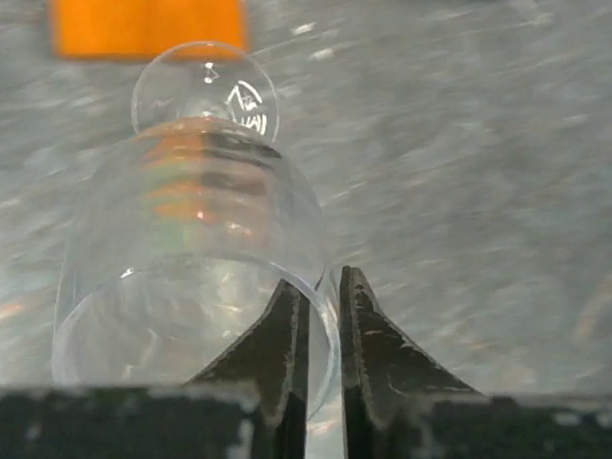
Seen from the camera, the spot at pixel (172, 240) lies at a depth of 5.3in.
Of the spot at pixel (581, 284) and the spot at pixel (362, 169), the one in front from the camera's view is the spot at pixel (362, 169).
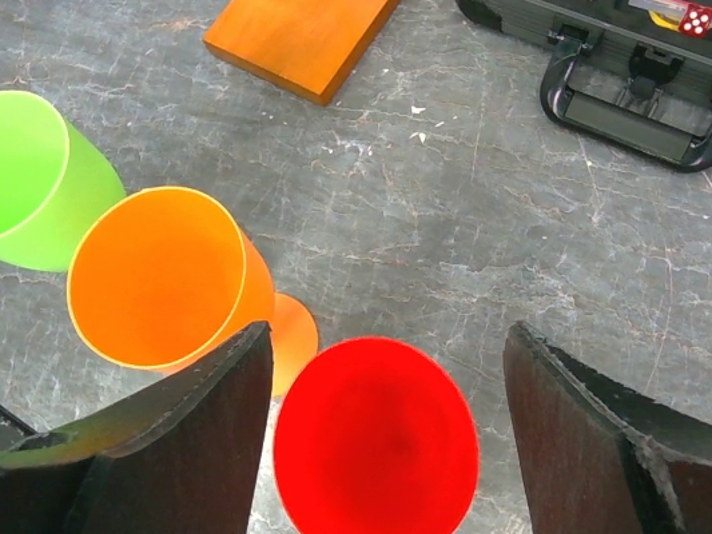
Seen from the camera, the spot at pixel (404, 519) lies at a depth of 8.9in.
Of the spot at pixel (140, 427) and the spot at pixel (347, 506), the one in front from the camera's view is the spot at pixel (140, 427).
